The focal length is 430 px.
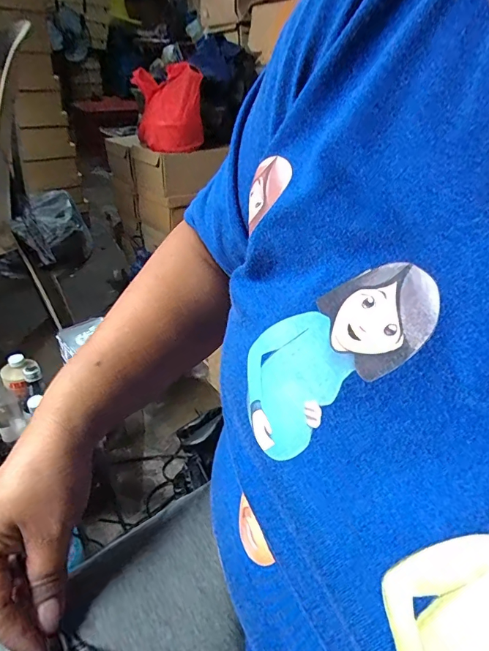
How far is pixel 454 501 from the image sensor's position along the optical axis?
0.400ft

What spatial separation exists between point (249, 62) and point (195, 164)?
33.6cm

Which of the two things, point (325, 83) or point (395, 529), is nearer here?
point (395, 529)

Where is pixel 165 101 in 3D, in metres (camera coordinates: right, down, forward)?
(-0.184, -0.526, 1.002)

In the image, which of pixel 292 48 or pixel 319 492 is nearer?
pixel 319 492

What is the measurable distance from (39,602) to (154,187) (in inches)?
37.43

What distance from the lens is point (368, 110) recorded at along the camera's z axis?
173 mm

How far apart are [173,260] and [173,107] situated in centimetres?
82.2

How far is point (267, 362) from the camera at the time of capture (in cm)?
17.7

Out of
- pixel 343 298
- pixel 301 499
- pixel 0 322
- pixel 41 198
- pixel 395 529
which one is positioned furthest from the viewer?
pixel 41 198

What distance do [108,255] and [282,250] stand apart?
1.595m

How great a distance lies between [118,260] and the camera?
1.635 metres

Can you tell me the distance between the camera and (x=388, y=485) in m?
0.136

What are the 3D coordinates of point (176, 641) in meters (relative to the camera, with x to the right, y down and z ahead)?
(-0.041, 0.193, 0.261)

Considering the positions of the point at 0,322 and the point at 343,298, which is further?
the point at 0,322

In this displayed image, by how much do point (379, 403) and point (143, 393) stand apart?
20.4 centimetres

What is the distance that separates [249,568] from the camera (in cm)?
20.2

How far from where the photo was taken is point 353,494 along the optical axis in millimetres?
141

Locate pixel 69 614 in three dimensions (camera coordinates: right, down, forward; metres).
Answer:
(-0.109, 0.179, 0.265)

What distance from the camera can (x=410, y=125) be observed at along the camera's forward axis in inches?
6.52

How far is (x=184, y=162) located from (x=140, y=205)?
168mm

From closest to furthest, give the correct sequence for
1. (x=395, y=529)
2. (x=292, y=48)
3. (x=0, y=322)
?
(x=395, y=529), (x=292, y=48), (x=0, y=322)

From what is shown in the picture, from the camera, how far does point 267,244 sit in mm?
195
